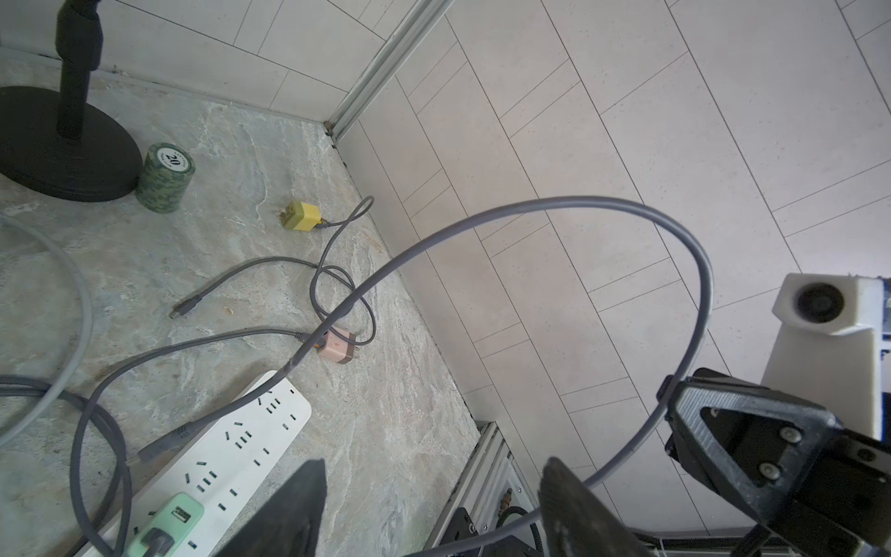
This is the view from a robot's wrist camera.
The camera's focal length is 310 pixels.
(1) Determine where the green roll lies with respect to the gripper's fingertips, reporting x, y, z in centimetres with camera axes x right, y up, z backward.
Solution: [-26.9, 16.9, -22.2]
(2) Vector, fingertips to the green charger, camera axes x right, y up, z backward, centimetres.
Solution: [-20.6, -11.9, -15.2]
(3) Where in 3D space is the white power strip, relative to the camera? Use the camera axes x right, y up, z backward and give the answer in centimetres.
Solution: [-19.5, -15.0, -28.6]
